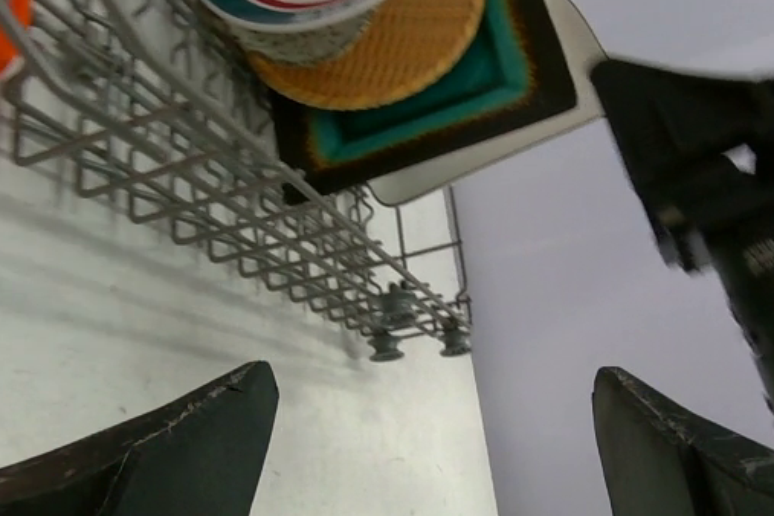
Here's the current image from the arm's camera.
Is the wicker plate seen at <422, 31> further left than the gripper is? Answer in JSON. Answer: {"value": true}
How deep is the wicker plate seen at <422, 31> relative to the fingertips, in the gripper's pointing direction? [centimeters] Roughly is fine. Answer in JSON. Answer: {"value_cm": 33}
